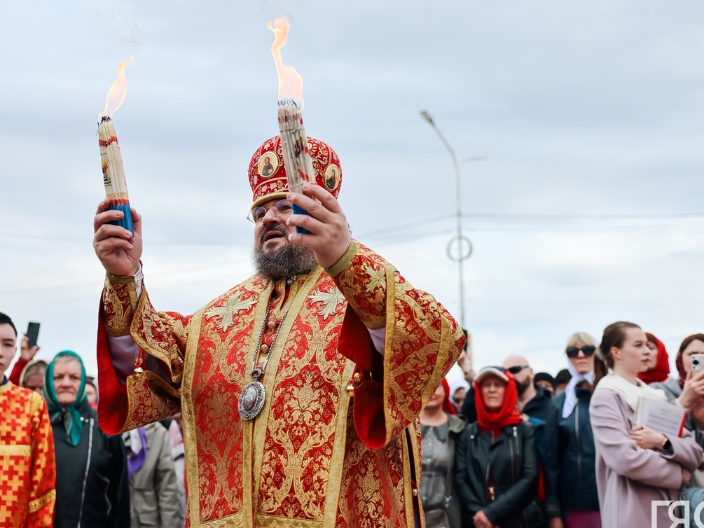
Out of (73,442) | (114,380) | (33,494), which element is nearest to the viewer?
(114,380)

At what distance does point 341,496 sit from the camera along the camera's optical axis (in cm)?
370

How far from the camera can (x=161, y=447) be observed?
388 inches

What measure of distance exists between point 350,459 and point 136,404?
0.90 meters

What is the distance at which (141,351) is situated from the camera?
3.95 metres

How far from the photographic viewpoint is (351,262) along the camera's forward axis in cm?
330

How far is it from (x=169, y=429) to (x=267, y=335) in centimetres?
825

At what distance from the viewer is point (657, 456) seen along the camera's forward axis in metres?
6.89

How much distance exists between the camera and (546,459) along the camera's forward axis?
8.51m

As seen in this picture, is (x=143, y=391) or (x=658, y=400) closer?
(x=143, y=391)

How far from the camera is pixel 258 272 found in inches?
173

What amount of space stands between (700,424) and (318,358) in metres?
4.71

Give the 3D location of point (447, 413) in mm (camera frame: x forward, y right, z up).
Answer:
(9340, 921, -1445)

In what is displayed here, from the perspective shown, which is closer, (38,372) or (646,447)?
(646,447)

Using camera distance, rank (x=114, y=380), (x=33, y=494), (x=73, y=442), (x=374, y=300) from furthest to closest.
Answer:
1. (x=73, y=442)
2. (x=33, y=494)
3. (x=114, y=380)
4. (x=374, y=300)

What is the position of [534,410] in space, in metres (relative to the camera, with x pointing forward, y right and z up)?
(9.38, 1.78, -1.43)

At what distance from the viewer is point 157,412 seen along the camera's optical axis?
4.10 meters

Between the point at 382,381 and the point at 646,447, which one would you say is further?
the point at 646,447

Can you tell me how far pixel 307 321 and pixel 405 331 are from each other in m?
0.73

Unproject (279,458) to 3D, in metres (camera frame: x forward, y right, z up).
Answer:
(3.79, -0.28, -0.76)

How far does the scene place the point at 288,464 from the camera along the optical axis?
3.78 m

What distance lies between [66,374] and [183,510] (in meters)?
2.36

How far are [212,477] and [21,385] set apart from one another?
594cm
